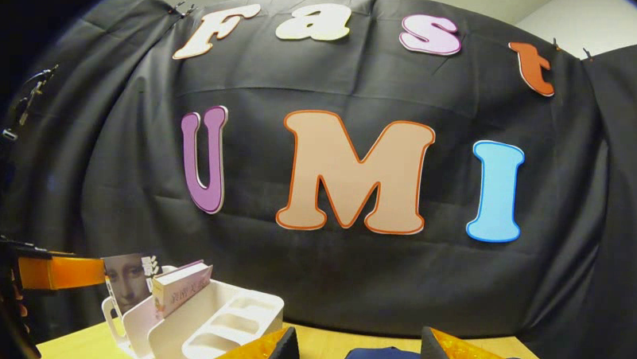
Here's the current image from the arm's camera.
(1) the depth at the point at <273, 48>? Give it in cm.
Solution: approximately 70.4 cm
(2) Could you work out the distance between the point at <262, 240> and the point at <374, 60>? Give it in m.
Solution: approximately 0.641 m
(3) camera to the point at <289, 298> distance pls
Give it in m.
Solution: approximately 0.627 m
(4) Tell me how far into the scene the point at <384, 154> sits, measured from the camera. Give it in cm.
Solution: approximately 58.4 cm
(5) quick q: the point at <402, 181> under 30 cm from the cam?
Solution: no
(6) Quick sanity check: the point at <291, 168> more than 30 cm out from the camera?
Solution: yes
